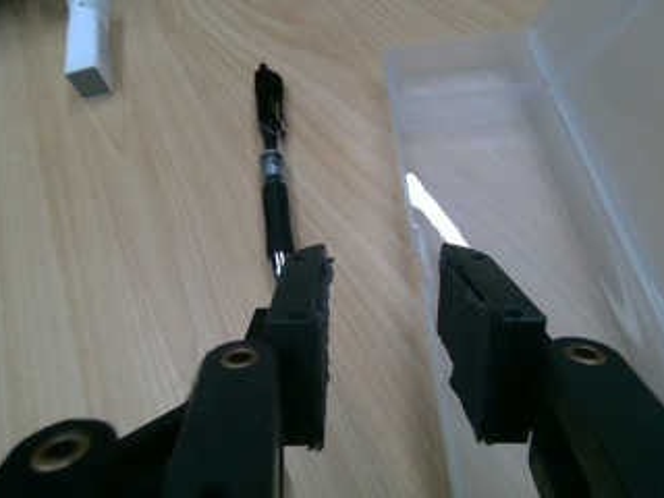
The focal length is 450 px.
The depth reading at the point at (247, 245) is 19.7 centimetres.
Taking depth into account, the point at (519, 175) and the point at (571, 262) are 4.8 centimetres apart.
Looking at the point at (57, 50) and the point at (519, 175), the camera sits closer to the point at (519, 175).
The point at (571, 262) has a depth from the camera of 17.3 centimetres.
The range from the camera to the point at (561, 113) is 21.8 centimetres.
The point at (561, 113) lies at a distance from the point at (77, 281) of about 23.9 centimetres.
